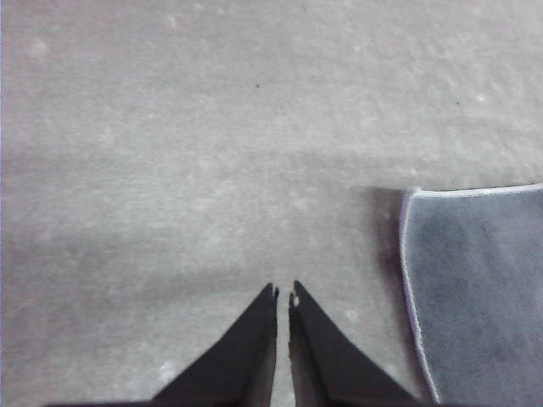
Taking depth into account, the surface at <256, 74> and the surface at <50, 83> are 16 centimeters apart.
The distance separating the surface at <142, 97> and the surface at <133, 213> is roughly 9 centimeters.
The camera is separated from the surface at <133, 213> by 25 centimeters.
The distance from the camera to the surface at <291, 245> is 28 centimeters.
